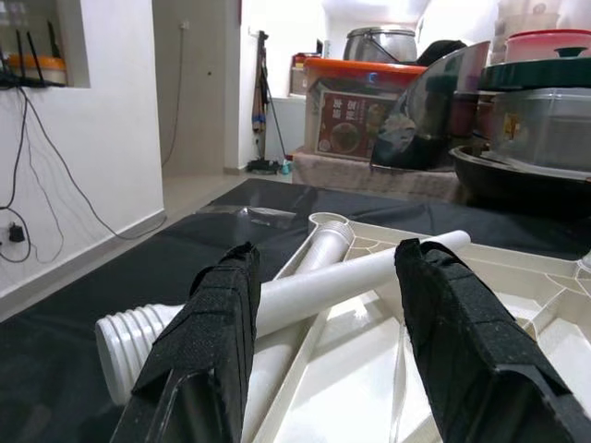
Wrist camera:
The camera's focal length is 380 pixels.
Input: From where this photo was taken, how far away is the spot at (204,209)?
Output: 60.6 cm
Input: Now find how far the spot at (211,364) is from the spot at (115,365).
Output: 14.5 cm
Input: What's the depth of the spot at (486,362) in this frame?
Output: 5.9 cm
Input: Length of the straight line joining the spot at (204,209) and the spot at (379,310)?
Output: 36.7 cm
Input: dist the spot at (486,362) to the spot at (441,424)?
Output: 2.5 cm
